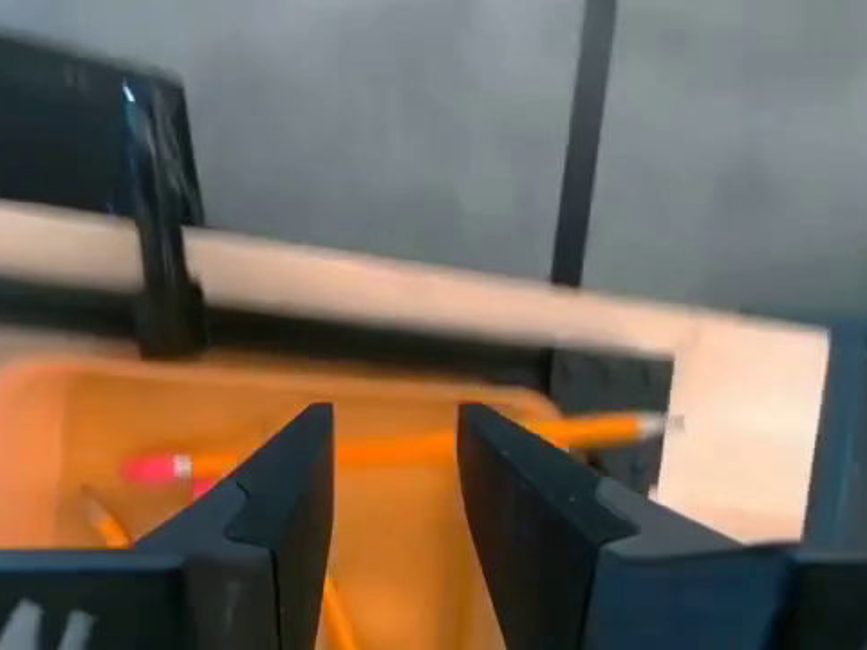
Query: In this frame, does nudging the gripper right put more distance between it and the pencil near (604, 430)? True or false?
Result: false
Query: In the frame, is the orange bin near (74, 414) to the right or to the left of the pencil near (604, 430)?
Result: left
Query: Will moving the gripper forward by 5 cm undershoot the orange bin near (74, 414) at the fingertips? True or false?
Result: true
